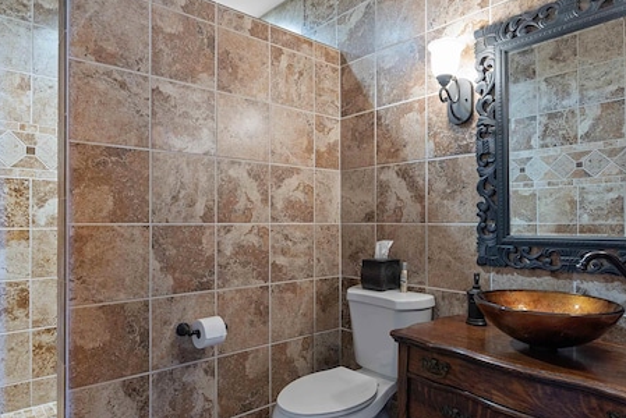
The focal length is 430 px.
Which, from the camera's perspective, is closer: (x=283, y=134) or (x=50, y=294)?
(x=283, y=134)

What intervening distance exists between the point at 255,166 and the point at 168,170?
1.54ft

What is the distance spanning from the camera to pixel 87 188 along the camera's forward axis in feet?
5.29

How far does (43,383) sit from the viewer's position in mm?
2648

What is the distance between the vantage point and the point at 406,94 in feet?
7.18

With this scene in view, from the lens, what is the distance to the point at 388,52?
7.49 ft

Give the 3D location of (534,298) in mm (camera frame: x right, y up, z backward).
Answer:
(822, -337, -1616)

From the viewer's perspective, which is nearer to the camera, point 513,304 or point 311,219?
point 513,304

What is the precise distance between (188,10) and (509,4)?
138 centimetres

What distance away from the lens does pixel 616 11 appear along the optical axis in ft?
5.04

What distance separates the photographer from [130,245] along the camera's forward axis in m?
1.72

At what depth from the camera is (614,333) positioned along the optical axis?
5.04ft

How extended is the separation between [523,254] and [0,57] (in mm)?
3085

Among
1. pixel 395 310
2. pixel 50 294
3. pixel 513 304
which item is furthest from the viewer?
pixel 50 294

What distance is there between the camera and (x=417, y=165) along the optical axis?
6.97 ft

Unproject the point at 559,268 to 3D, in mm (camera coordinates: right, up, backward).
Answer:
(922, -224, -1636)

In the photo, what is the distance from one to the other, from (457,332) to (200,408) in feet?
3.91

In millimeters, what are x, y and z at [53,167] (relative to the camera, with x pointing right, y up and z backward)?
(-1708, 269, -2740)

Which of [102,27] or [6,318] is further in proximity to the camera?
[6,318]

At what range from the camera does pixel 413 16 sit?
2182 mm

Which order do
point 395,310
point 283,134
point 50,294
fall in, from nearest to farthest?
1. point 395,310
2. point 283,134
3. point 50,294

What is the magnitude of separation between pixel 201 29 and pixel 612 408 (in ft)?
6.66

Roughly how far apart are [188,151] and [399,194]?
1.06 meters
